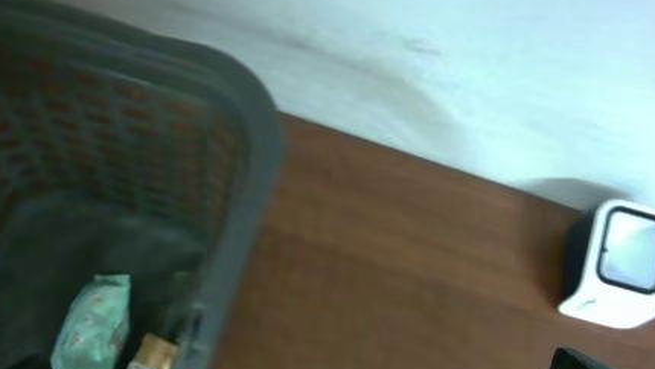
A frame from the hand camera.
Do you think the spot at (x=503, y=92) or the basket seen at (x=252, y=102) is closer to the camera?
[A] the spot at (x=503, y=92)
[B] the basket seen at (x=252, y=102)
B
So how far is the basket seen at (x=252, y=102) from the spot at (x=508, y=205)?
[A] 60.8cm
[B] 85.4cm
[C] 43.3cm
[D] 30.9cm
C
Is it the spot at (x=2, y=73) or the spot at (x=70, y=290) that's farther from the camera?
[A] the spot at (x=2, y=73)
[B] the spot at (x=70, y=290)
B
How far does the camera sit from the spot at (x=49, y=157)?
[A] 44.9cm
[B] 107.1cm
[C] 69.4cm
A
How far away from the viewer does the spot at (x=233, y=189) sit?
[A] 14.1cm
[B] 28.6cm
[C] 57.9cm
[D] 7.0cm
B
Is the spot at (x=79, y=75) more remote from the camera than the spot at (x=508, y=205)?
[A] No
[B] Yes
A
